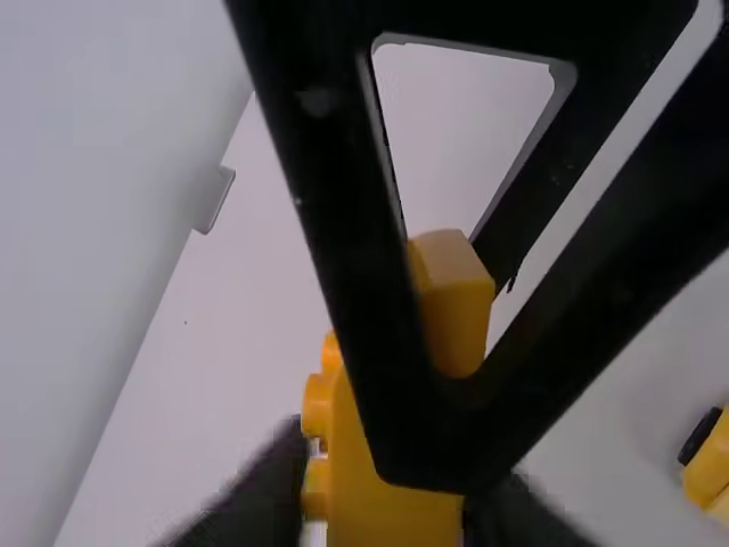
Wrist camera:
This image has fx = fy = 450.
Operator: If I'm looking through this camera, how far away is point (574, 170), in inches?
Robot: About 3.1 inches.
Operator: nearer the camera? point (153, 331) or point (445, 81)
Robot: Point (445, 81).
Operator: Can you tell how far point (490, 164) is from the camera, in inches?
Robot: Around 10.5 inches.
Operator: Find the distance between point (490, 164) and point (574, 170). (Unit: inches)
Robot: Roughly 7.7 inches in a straight line.
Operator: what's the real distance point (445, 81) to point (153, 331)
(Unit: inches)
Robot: I get 13.4 inches.
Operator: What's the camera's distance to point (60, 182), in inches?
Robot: About 14.2 inches from the camera.
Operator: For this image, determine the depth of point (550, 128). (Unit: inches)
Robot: That's 3.0 inches.
